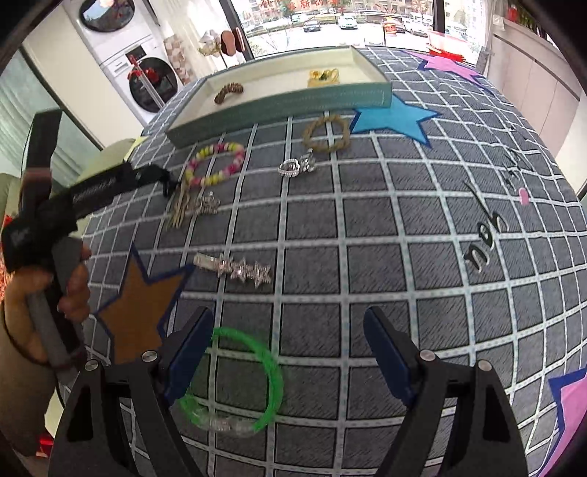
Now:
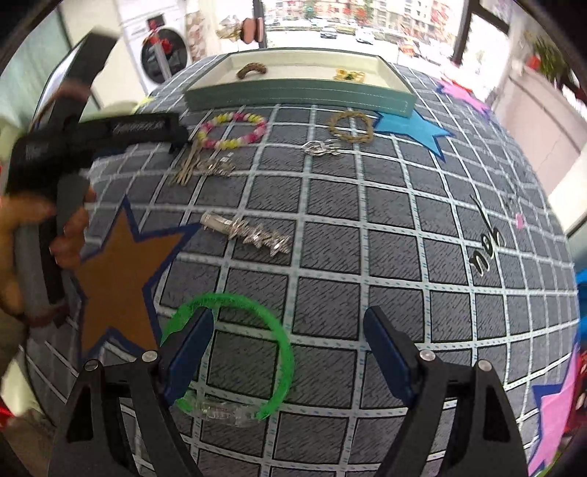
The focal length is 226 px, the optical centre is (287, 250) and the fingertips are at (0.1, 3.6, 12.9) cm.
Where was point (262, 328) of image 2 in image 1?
[254, 352]
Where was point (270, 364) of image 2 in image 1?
[264, 382]
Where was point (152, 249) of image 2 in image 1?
[160, 291]
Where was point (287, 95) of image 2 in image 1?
[262, 114]
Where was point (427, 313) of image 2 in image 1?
[413, 324]
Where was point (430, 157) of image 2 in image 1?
[414, 147]
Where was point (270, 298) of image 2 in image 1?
[258, 325]
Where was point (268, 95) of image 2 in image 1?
[244, 118]
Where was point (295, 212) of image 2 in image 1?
[275, 240]
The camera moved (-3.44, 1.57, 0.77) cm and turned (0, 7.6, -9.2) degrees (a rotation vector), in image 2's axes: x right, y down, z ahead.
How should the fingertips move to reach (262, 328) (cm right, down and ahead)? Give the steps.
In image 1: (254, 352)
Lens distortion: small
Corrected for the turn = (254, 352) rotated by (0, -7.6, 9.2) degrees = (206, 346)
Parallax in x = 206 − 262 = -56 px
Pixels from centre = 206 − 287 = -81 px
Depth = (focal length × move right − pixels from centre × move ahead) / parallax = (226 × (-3.44) − (-81) × 0.77) / (-56) = (-777.44 − (-62.37)) / (-56) = -715.07 / (-56) = 12.8 cm
Right of the camera ≈ -1.5 cm
Down from the camera ≈ 4.7 cm
Offset = (right, down, depth) − fingertips = (-1.5, 4.7, 12.8) − (0.1, 3.6, 12.9) = (-1.6, 1.1, -0.1) cm
Is that point where the fingertips would close? yes
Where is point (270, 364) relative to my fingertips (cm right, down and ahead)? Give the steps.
In image 1: (264, 382)
Lens distortion: too large to triangulate
Depth ≈ 11.0 cm
Right of the camera ≈ -0.9 cm
Down from the camera ≈ 6.1 cm
Offset = (right, down, depth) − fingertips = (-0.9, 6.1, 11.0) − (0.1, 3.6, 12.9) = (-1.0, 2.5, -1.9) cm
Is that point where the fingertips would close? no
